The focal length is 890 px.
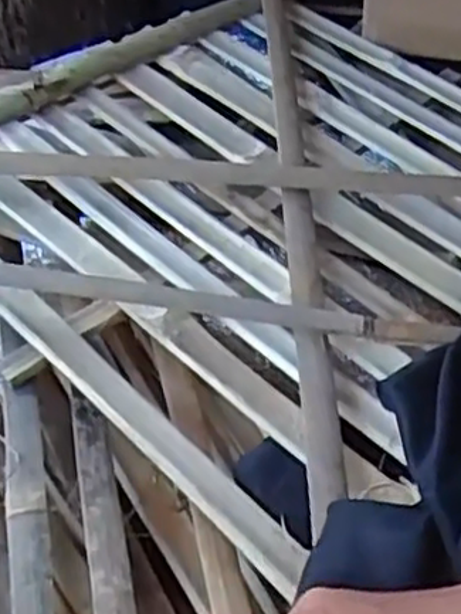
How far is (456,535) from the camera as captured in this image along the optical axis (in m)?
0.394

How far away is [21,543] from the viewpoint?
493 millimetres

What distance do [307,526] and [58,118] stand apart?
1.332ft

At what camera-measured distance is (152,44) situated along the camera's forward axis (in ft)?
2.608

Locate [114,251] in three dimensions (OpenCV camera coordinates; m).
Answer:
(-0.081, -0.040, 0.631)

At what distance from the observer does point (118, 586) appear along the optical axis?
1.584ft

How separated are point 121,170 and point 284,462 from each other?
0.852 ft

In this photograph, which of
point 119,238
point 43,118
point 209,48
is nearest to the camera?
point 119,238

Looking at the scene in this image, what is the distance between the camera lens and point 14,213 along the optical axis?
0.651 m

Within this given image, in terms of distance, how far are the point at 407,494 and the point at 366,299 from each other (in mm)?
173

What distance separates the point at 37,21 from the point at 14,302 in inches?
17.04

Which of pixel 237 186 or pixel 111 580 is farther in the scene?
pixel 237 186

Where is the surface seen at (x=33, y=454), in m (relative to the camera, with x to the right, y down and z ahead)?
(-0.113, 0.084, 0.536)

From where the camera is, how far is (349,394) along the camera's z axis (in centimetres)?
56.2

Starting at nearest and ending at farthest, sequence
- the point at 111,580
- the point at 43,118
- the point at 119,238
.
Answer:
the point at 111,580 < the point at 119,238 < the point at 43,118

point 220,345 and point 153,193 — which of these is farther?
point 153,193

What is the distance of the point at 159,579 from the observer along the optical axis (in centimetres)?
52.1

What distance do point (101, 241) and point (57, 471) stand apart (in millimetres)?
161

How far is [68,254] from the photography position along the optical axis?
24.79 inches

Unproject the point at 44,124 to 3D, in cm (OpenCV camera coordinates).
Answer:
(-15.1, -15.0, 72.7)

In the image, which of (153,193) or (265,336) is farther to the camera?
(153,193)

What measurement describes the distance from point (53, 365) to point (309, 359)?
0.528 ft

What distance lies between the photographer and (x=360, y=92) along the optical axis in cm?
79.5
